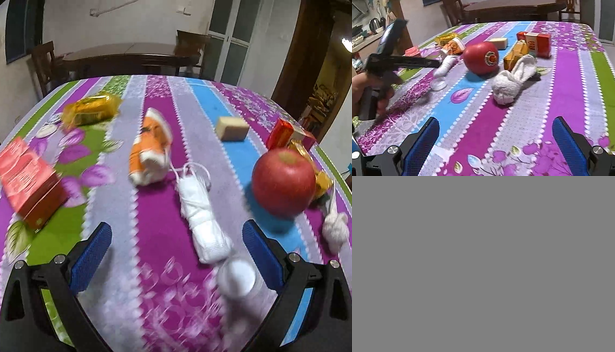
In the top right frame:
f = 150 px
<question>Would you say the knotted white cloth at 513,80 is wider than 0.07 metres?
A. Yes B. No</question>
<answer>B. No</answer>
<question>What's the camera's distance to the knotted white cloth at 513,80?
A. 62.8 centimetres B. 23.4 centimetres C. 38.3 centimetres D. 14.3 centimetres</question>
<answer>B. 23.4 centimetres</answer>
